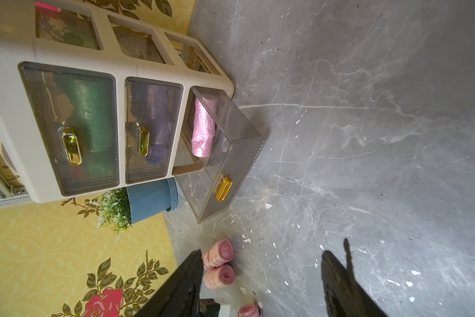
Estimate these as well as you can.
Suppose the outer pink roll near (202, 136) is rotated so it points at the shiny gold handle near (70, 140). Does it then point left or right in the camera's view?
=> left
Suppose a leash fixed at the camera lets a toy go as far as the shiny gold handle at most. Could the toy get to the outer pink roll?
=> no
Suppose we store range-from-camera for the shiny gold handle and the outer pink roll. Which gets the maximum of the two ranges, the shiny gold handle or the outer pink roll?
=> the outer pink roll
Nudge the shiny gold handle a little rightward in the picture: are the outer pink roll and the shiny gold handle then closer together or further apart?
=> closer together
